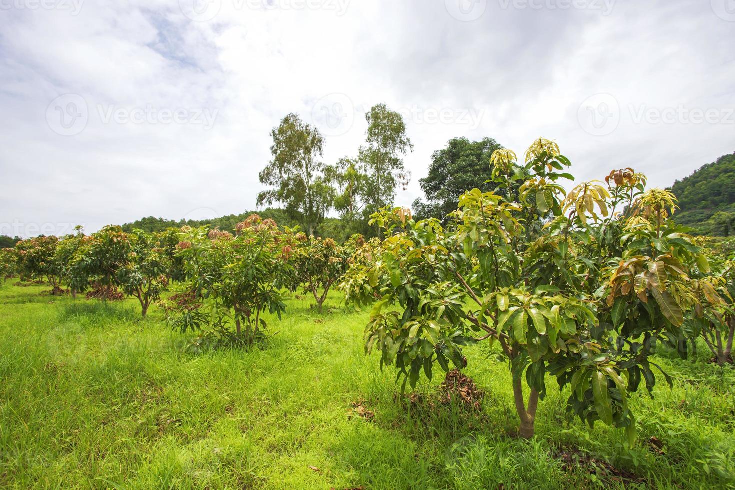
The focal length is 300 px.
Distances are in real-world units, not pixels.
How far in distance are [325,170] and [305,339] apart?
1748 centimetres

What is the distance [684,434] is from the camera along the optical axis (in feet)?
7.51

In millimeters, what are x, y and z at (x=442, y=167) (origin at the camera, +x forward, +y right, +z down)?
(22672, 5659, -5847)

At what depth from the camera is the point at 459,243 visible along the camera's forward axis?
6.80ft

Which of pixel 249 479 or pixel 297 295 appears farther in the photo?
pixel 297 295

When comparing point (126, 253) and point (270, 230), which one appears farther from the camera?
point (126, 253)

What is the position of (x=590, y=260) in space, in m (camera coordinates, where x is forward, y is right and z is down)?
(1.96, 1.45, 0.10)

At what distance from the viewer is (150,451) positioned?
236 centimetres

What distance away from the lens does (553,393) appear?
3145 mm

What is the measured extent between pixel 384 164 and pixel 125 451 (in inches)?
785

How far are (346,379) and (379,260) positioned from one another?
1.66 m

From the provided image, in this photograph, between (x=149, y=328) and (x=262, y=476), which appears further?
(x=149, y=328)

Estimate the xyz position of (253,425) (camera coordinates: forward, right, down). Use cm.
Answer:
(274, -103, 164)

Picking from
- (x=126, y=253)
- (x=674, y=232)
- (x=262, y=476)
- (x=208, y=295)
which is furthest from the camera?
(x=126, y=253)

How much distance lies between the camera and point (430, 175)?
23.8m

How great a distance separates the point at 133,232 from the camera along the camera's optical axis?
6.86 metres

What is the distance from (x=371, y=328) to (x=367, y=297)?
1.60 ft

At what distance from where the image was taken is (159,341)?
4156 millimetres

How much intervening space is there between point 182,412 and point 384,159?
63.8 ft

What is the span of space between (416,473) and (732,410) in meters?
3.00

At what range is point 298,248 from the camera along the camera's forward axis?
17.0 feet

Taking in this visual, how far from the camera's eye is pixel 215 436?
8.29ft

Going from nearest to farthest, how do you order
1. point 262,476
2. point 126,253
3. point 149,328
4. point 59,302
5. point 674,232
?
point 674,232, point 262,476, point 149,328, point 126,253, point 59,302
